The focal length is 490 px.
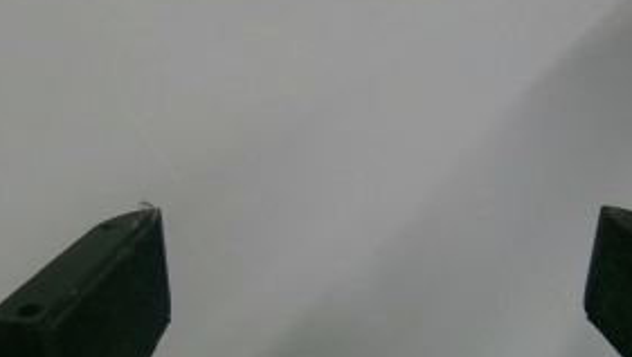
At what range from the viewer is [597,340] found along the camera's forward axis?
0.145 meters

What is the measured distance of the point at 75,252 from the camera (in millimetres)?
77

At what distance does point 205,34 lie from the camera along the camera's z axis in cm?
24.1

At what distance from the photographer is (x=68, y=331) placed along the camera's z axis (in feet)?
0.206

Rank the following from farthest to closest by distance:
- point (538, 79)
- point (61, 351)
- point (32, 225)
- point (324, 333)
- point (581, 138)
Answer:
1. point (538, 79)
2. point (581, 138)
3. point (32, 225)
4. point (324, 333)
5. point (61, 351)

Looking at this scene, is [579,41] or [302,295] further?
[579,41]

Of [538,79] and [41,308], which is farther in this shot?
[538,79]

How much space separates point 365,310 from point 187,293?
5.7cm

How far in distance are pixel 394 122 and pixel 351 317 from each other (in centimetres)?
8.8

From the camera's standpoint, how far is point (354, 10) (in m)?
0.253

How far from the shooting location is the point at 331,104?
210 millimetres

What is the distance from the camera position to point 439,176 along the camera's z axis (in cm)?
18.6

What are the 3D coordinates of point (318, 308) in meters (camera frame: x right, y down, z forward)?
(0.001, 0.041, 0.152)

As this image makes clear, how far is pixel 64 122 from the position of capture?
204mm

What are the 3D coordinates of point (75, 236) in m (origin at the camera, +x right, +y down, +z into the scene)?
(-0.083, 0.020, 0.169)

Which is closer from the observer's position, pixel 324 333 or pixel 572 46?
pixel 324 333

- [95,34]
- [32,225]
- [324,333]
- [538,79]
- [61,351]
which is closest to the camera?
[61,351]

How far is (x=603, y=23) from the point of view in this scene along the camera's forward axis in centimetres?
24.7

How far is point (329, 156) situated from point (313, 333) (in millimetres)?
72

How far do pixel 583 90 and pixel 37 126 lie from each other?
23.4 centimetres

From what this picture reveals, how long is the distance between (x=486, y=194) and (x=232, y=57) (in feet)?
0.425

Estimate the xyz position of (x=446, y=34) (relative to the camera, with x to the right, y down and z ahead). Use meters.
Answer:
(0.064, -0.070, 0.241)

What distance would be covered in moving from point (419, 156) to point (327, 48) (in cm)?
7.6
